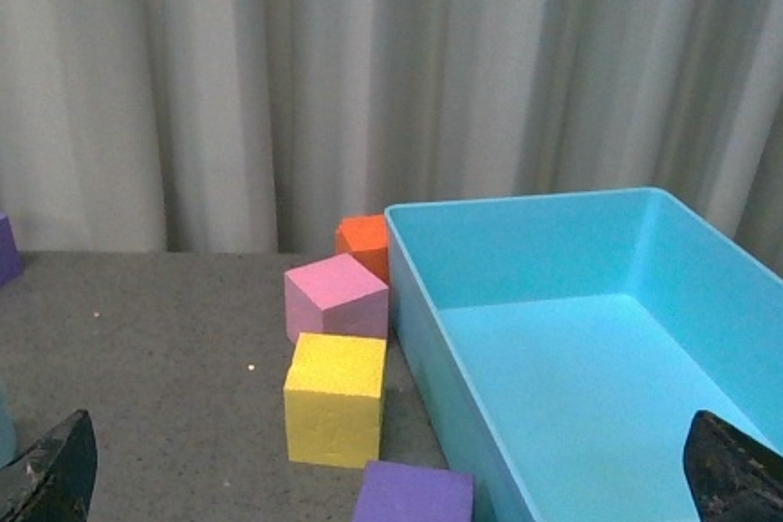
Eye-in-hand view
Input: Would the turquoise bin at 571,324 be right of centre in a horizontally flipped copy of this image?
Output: no
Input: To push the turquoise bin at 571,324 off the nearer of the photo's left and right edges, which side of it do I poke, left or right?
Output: left
